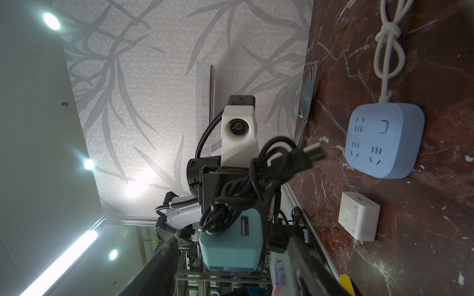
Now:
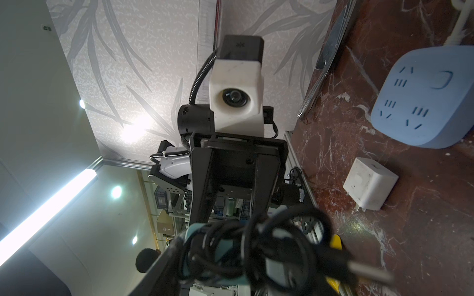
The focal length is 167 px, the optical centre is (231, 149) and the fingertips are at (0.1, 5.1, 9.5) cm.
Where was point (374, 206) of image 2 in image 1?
[369, 237]
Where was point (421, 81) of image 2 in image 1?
[370, 127]
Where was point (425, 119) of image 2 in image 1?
[381, 156]
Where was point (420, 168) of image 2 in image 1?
[393, 196]
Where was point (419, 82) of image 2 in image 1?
[370, 128]
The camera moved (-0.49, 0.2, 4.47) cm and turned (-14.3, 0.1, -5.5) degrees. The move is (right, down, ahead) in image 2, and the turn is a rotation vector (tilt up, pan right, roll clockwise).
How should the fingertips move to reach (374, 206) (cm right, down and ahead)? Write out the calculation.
Same point in image 1: (369, 237)
Lens distortion: small
Corrected for the turn = (369, 237) rotated by (14.3, -0.1, 5.5) degrees = (349, 200)
Parallax in x = 349 - 374 = -25 px
Pixels from centre = 349 - 231 = 118 px
Depth = (focal length * move right - pixels from centre * move ahead) / parallax = (167 * (-0.49) - 118 * 4.47) / (-25) = (-81.83 - 527.46) / (-25) = -609.29 / (-25) = 24.4 cm
Right of the camera ≈ 21.1 cm
Down from the camera ≈ 7.9 cm
Offset = (right, down, depth) - fingertips = (21.1, 7.9, 24.4) - (0.1, 5.1, 9.5) = (21.0, 2.8, 14.9) cm
Between the fingers? no
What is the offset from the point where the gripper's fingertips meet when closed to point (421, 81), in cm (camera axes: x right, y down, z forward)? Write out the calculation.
Same point in image 1: (370, 127)
Lens distortion: small
Corrected for the turn = (370, 127) rotated by (14.3, -0.1, 5.5) degrees = (381, 97)
Parallax in x = 381 - 421 = -40 px
Pixels from centre = 381 - 231 = 150 px
Depth = (focal length * move right - pixels from centre * move ahead) / parallax = (167 * (-0.49) - 150 * 4.47) / (-40) = (-81.83 - 670.5) / (-40) = -752.33 / (-40) = 18.8 cm
Right of the camera ≈ 21.5 cm
Down from the camera ≈ -7.2 cm
Offset = (right, down, depth) - fingertips = (21.5, -7.2, 18.8) - (0.1, 5.1, 9.5) = (21.4, -12.3, 9.3) cm
Between the fingers? no
